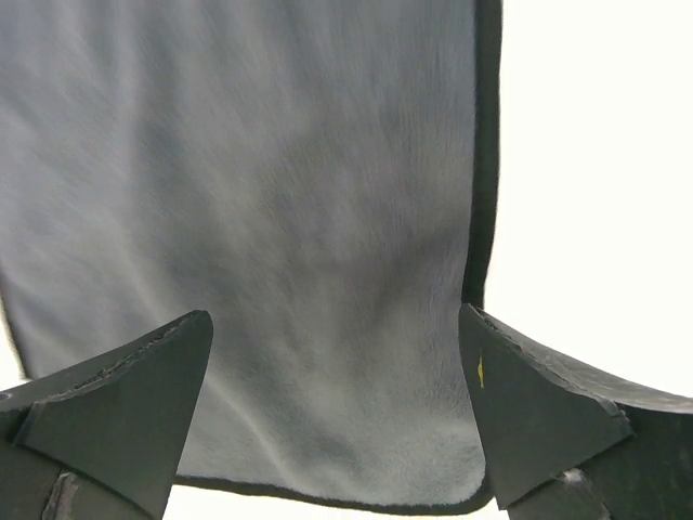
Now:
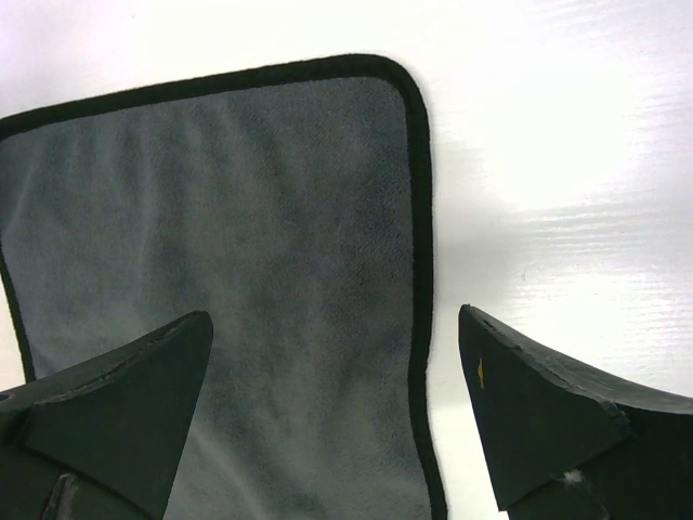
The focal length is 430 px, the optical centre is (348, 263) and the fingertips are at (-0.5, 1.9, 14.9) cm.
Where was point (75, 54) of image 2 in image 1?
out of view
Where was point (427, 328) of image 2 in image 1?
[488, 226]
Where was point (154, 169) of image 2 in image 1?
[133, 34]
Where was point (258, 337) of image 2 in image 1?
[271, 248]
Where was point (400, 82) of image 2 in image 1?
out of view
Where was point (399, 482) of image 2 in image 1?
[448, 419]
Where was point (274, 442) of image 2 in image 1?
[293, 377]
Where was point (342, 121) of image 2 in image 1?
out of view
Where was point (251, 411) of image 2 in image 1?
[265, 340]
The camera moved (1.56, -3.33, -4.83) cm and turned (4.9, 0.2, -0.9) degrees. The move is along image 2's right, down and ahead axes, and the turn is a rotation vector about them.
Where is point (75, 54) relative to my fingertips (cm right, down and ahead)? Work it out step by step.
In image 1: out of view, so can't triangulate
Depth by eye ≈ 23.6 cm
Right of the camera ≈ -15.3 cm
Down from the camera ≈ -11.6 cm
Offset = (right, down, depth) - fingertips = (-15.3, -11.6, 23.6) - (-0.5, 1.9, 14.9) = (-14.8, -13.5, 8.7) cm
If I closed now, would that point be between the fingertips? no
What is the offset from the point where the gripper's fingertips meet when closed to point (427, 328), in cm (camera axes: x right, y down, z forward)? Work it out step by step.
In image 1: (488, 226)
Lens distortion: small
With the camera's turn undone = (488, 226) rotated by (-4.9, -0.2, 0.9) degrees = (486, 265)
Disparity in y = 265 - 328 = -63 px
Pixels from centre = 265 - 263 = 2 px
Depth = (focal length * move down - pixels from centre * move ahead) / disparity = (430 * (-3.33) - 2 * (-4.83)) / (-63) = (-1431.9 - (-9.66)) / (-63) = -1422.24 / (-63) = 22.6 cm
Right of the camera = (x - centre x) * depth / focal length = (427 - 348) * 22.6 / 430 = 4.2 cm
Down from the camera = (y - centre y) * depth / focal length = (328 - 263) * 22.6 / 430 = 3.4 cm
Offset = (right, down, depth) - fingertips = (4.2, 3.4, 22.6) - (-0.5, 1.9, 14.9) = (4.7, 1.5, 7.7) cm
If I closed now, would that point be between the fingertips? no
